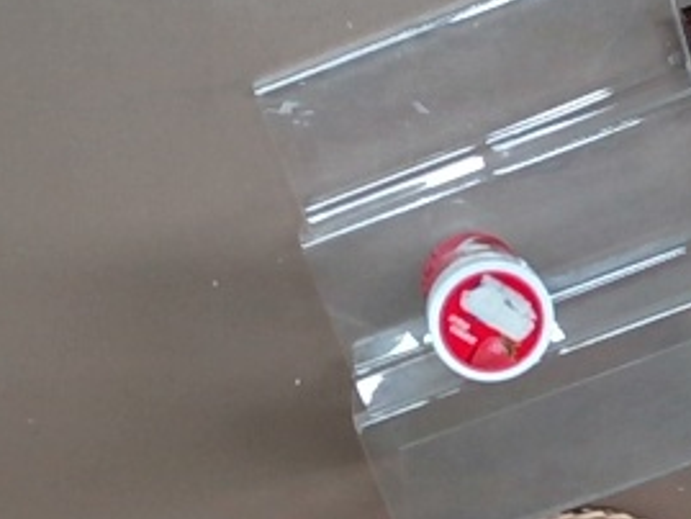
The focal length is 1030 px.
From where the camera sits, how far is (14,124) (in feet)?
1.877

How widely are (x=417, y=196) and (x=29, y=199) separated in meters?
0.215

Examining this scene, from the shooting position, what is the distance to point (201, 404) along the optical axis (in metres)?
0.599

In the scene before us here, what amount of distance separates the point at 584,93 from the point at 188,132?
21.6 cm

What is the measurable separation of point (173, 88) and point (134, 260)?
99mm

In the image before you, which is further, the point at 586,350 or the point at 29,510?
the point at 29,510

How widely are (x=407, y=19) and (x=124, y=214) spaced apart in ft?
0.621

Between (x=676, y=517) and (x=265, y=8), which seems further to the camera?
(x=676, y=517)

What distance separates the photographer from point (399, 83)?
1.813 ft

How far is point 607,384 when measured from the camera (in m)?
0.474

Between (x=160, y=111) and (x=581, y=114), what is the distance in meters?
0.229

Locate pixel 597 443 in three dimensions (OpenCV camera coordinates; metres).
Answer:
(0.119, 0.087, 0.473)

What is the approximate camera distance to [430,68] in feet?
1.801

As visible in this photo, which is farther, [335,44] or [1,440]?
[1,440]

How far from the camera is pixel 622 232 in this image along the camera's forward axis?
56.6 centimetres

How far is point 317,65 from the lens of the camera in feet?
1.816

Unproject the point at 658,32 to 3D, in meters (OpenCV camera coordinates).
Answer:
(0.168, -0.122, 0.543)

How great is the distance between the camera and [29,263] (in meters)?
0.588

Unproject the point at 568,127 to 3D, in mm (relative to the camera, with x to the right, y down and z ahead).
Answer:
(122, -72, 553)

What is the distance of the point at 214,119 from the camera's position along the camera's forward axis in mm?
565

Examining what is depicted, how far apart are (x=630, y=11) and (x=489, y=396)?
0.723 ft
